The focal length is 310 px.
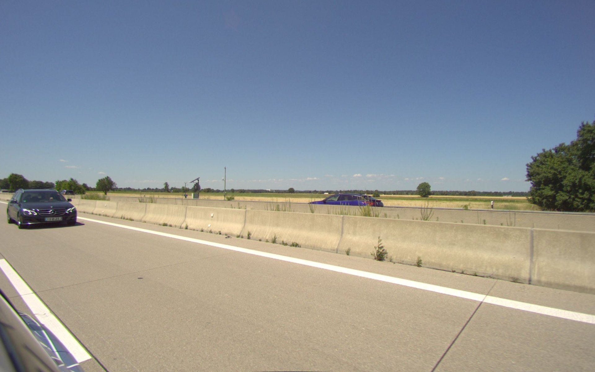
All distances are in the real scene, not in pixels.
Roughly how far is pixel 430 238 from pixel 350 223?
1757mm

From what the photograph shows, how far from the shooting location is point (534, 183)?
28.3 metres

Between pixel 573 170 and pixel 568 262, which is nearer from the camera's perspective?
pixel 568 262

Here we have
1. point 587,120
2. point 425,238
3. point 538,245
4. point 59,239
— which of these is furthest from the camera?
point 587,120

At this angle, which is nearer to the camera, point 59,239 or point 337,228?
point 337,228

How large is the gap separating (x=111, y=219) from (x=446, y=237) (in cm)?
1598

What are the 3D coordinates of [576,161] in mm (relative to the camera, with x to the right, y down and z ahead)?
(23438, -1867, 25581)

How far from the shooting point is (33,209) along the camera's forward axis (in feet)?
47.0

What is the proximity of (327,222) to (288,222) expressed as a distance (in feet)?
4.04

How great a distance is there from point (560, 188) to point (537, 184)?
2.37 meters

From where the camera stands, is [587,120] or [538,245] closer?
[538,245]

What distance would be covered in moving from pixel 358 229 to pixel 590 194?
26310 millimetres

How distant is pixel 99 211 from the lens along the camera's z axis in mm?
17981

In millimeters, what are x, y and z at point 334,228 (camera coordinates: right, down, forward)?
(982, 993, 7285)

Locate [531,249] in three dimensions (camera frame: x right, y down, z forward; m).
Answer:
(3.73, 0.97, 4.83)

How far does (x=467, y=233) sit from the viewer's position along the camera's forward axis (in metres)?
5.44

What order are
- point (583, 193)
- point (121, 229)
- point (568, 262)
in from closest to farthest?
point (568, 262), point (121, 229), point (583, 193)

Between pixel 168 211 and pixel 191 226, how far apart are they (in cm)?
211

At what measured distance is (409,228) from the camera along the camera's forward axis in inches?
243

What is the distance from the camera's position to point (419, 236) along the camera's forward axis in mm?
6002

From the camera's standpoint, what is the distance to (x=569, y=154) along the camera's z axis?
85.3ft

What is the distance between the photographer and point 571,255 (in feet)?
14.9

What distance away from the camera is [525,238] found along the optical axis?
4905 mm
